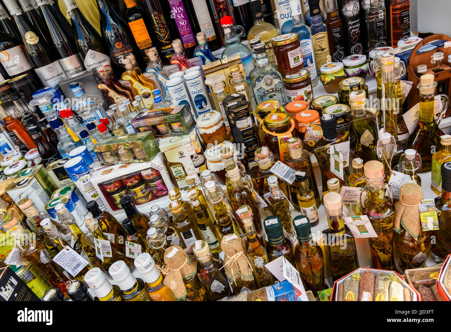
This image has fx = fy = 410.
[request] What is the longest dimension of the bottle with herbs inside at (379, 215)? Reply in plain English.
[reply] Roughly 197 millimeters at its longest.
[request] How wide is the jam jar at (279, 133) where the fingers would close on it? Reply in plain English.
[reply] Around 66 millimeters, I'd say.
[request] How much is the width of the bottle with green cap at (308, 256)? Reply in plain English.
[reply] About 53 millimeters across.
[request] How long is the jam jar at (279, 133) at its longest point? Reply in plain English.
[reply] About 111 millimeters.
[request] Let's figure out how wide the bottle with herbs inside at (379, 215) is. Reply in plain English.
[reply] I'd estimate 55 millimeters.
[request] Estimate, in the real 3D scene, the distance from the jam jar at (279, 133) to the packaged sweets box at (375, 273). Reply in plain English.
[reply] 375 millimeters
